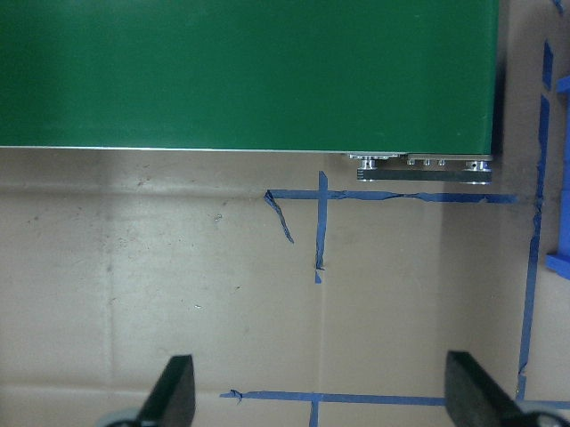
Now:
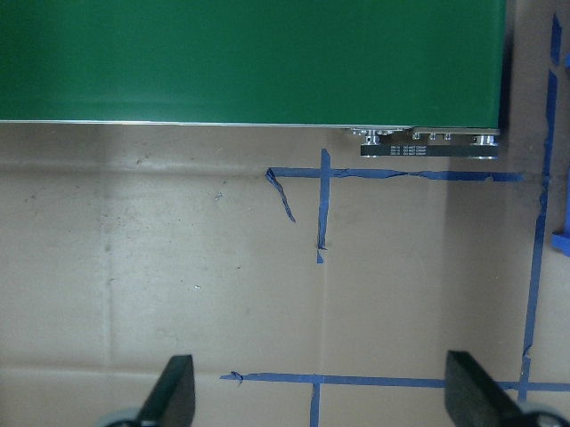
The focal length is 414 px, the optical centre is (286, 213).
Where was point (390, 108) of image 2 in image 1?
[386, 135]
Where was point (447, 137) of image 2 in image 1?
[441, 163]
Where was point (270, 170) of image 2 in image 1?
[268, 192]
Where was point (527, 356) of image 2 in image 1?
[523, 374]
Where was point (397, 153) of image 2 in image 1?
[393, 177]
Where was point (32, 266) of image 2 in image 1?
[35, 286]
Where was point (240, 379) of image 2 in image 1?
[240, 397]
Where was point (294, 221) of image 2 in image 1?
[292, 241]
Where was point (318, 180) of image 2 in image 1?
[315, 201]
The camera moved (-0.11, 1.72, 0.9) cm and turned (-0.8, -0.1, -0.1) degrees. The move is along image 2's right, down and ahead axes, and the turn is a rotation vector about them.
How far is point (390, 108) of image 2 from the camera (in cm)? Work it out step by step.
Same point in image 1: (386, 135)
Lens distortion: small
With the camera's turn undone = (386, 135) rotated by (0.8, 0.1, 0.1) degrees = (387, 129)
Disparity in y = 129 - 108 = 21 px
Pixels from centre = 129 - 213 = -84 px
Depth = (focal length * move down - pixels from centre * move ahead) / disparity = (414 * 1.72 - (-84) * 0.9) / 21 = (712.08 - (-75.6)) / 21 = 787.68 / 21 = 37.5 cm
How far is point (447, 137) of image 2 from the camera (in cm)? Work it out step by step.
Same point in image 1: (441, 163)
Lens distortion: small
With the camera's turn undone = (441, 163) rotated by (0.8, 0.1, 0.1) degrees = (442, 157)
Disparity in y = 157 - 137 = 20 px
Pixels from centre = 157 - 213 = -56 px
Depth = (focal length * move down - pixels from centre * move ahead) / disparity = (414 * 1.72 - (-56) * 0.9) / 20 = (712.08 - (-50.4)) / 20 = 762.48 / 20 = 38.1 cm
